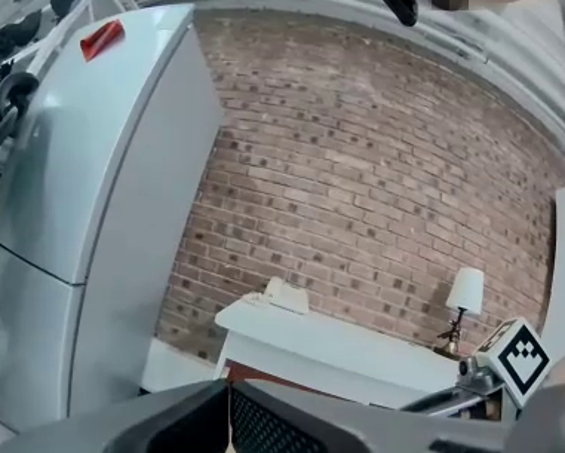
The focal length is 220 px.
| the point at x=178, y=357 distance from the point at x=166, y=336 (inches) | 4.6 |
| the point at x=238, y=315 distance from the point at x=154, y=95 (inches) | 23.4 |
| the point at x=346, y=140 distance from the point at x=230, y=170 (inches) | 22.2 |
